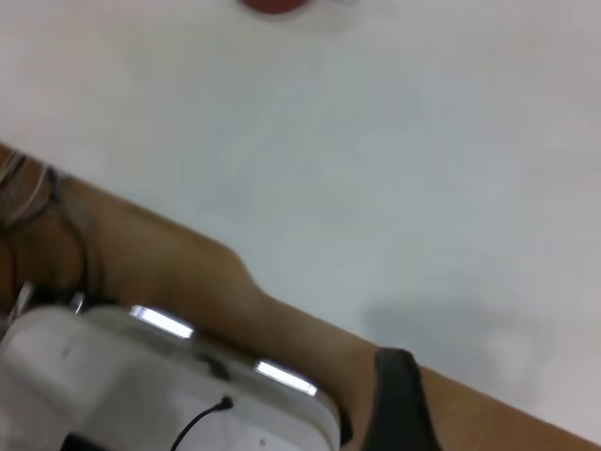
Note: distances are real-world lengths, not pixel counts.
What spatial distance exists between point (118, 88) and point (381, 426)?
529 millimetres

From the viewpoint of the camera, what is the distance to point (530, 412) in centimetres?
49.5

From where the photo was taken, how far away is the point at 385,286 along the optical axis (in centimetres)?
51.7

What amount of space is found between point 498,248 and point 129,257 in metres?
0.796

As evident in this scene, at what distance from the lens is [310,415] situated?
0.717 m

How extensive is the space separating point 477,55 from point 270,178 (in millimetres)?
217

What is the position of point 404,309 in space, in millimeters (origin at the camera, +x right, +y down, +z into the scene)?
(93, 74, 513)

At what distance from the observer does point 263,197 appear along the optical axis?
0.536 meters

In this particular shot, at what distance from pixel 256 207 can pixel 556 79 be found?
29.0 cm

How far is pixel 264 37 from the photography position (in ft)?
1.801

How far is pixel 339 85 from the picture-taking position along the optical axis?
0.537 meters

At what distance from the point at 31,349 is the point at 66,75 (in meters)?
0.337

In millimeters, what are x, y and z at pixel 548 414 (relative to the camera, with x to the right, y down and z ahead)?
(209, 160, 493)

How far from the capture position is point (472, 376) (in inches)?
19.76

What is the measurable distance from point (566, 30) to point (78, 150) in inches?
18.18

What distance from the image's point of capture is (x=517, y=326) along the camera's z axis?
503 mm

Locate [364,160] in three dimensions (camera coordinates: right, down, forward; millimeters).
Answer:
(58, -59, 529)

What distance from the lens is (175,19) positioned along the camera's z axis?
560mm
